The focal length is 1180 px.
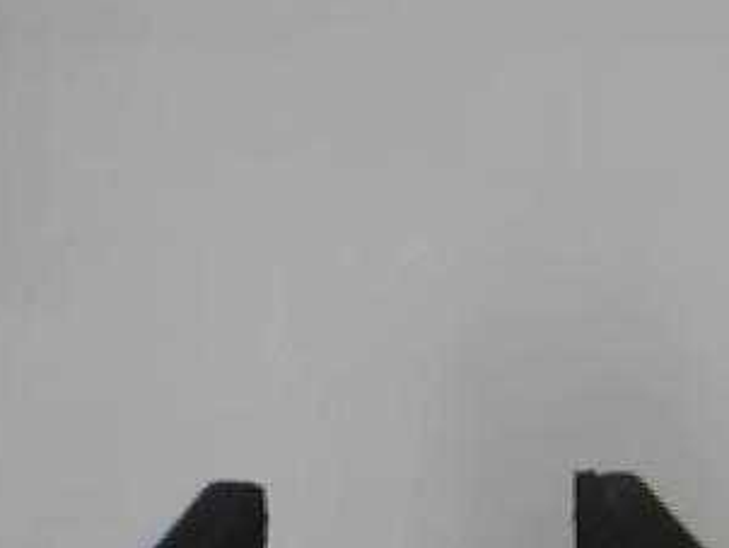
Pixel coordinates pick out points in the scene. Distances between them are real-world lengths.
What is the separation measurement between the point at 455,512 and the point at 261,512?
0.901ft

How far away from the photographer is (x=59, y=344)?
1.399ft

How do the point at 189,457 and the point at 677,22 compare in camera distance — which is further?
the point at 677,22

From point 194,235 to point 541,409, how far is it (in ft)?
0.488

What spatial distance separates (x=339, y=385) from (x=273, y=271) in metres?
0.056

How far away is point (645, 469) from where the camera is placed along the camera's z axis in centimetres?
38.5

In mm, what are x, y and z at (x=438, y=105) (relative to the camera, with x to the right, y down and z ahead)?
(30, -70, 490)

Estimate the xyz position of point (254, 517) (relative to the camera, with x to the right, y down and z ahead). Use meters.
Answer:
(-0.010, 0.023, 0.110)

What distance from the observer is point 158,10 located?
53.1 cm

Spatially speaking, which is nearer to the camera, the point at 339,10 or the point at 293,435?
the point at 293,435

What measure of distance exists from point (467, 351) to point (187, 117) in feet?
0.526

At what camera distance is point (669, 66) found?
1.633 ft

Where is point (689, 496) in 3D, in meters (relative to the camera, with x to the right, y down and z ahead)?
(0.106, 0.072, 0.379)

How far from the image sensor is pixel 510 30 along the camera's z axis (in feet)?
1.690

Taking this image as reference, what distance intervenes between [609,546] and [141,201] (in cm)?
38.5

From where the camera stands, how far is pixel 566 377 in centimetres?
40.8

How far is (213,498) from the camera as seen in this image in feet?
0.368

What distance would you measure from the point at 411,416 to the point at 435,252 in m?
0.071

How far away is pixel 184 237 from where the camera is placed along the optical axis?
17.85 inches

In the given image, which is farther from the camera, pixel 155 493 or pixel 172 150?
pixel 172 150

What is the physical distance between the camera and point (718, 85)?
19.29 inches
